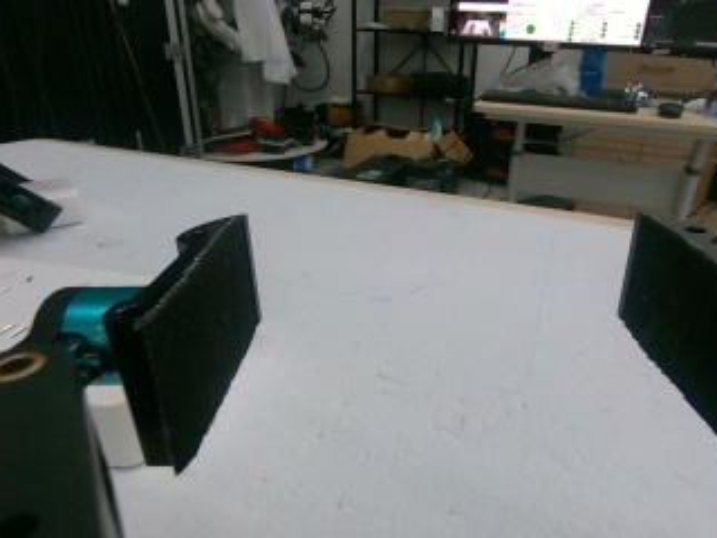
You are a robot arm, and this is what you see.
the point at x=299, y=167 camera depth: 3.07 m
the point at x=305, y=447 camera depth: 0.19 m
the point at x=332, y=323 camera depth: 0.27 m
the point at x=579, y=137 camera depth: 2.32 m
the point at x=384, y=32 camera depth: 3.21 m
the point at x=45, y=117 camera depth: 1.49 m
